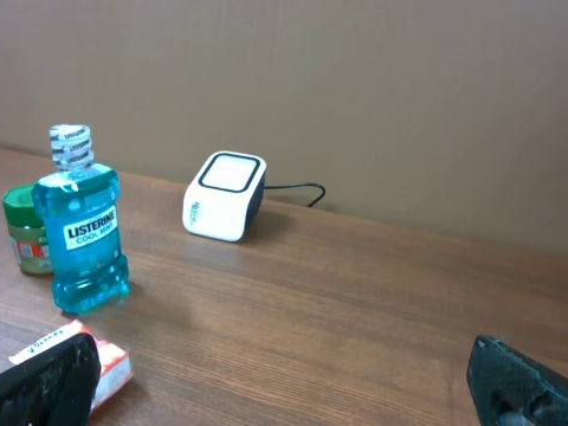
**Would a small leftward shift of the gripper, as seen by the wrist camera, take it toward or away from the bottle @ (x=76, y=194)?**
toward

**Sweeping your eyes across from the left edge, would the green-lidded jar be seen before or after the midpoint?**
before

